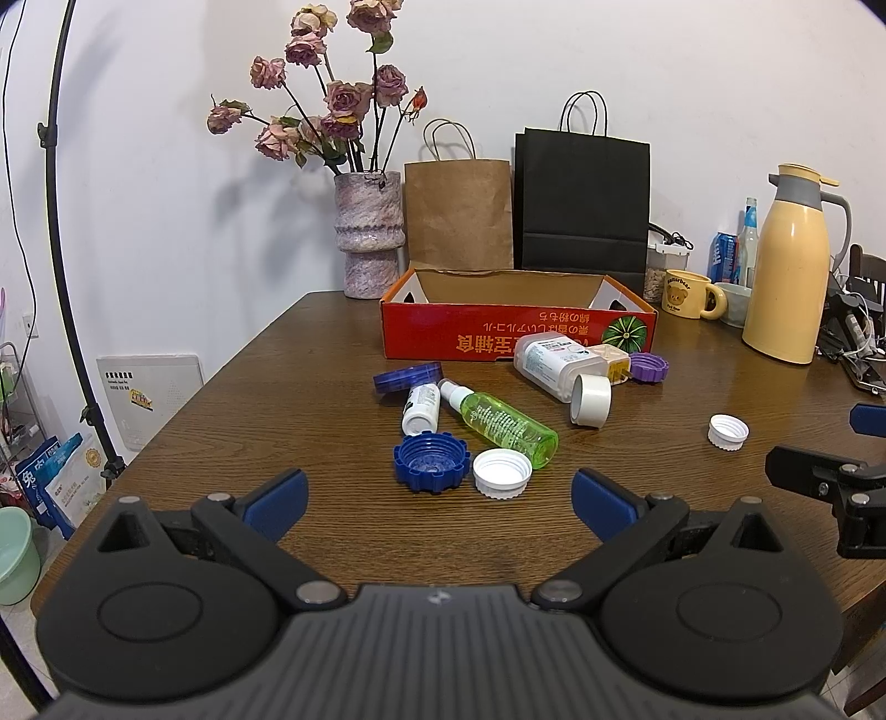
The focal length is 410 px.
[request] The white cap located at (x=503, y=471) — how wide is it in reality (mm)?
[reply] about 39 millimeters
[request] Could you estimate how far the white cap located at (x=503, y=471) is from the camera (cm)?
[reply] about 27.3 centimeters
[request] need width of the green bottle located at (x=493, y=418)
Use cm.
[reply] about 3.0 centimeters
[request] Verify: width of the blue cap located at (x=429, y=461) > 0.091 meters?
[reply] no
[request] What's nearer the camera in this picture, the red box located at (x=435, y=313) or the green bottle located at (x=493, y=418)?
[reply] the green bottle
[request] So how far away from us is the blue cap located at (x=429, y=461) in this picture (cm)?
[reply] about 28.9 centimeters
